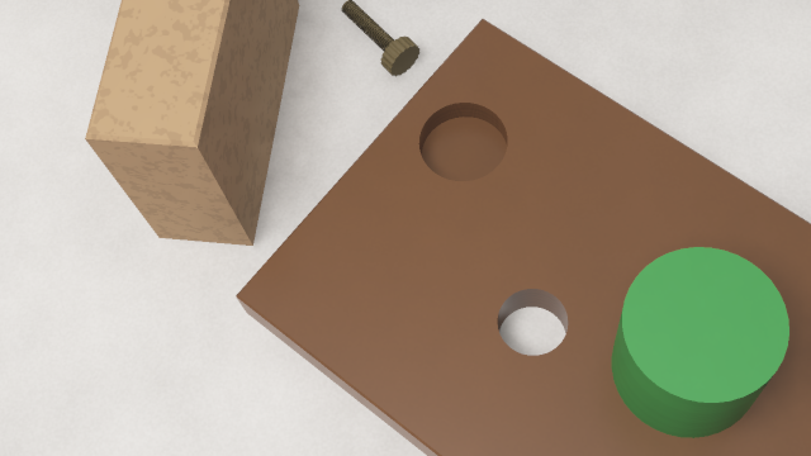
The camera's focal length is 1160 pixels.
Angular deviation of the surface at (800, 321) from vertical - 90°
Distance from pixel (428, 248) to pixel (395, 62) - 5.2 cm
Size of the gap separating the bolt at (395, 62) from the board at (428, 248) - 1.0 cm
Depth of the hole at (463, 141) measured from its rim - 0.7 cm
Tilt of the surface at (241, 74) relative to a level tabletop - 90°
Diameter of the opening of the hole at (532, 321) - 1.5 cm
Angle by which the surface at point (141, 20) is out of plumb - 90°
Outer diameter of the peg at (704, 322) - 3.1 cm
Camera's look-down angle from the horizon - 66°
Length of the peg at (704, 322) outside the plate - 2.8 cm
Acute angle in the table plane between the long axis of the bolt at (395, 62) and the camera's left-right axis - 49°
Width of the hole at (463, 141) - 2.0 cm
